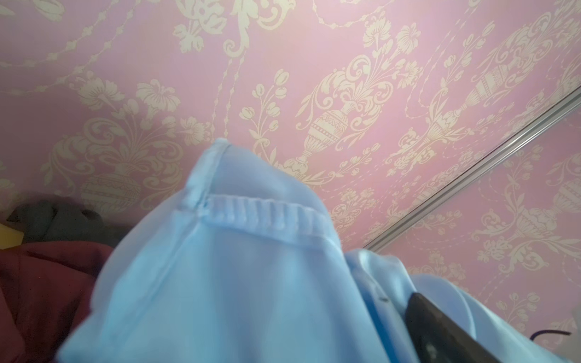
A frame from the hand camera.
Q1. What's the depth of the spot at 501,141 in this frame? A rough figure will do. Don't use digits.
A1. seven hundred thirty millimetres

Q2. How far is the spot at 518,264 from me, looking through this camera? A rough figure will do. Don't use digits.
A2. six hundred eighty-four millimetres

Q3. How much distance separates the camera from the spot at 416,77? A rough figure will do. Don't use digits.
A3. four hundred forty-three millimetres

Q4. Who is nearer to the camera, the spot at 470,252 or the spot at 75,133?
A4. the spot at 75,133

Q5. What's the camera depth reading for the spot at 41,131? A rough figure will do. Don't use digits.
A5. three hundred six millimetres

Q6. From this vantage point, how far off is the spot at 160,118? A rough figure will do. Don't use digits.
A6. three hundred forty-four millimetres

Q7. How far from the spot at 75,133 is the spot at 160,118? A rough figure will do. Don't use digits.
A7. one hundred six millimetres

